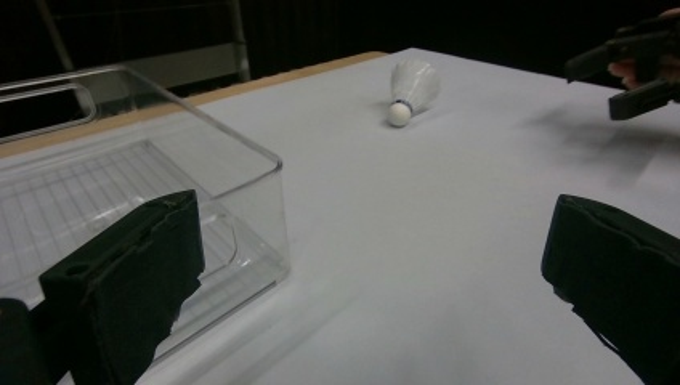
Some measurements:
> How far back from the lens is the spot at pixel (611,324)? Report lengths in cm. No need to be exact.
7 cm
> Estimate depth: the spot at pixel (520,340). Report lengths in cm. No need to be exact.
18 cm
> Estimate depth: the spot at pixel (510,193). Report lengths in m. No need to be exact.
0.29 m
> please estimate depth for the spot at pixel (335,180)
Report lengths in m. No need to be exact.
0.30 m
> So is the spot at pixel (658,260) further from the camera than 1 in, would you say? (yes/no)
yes
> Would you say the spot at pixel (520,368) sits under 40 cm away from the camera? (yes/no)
yes
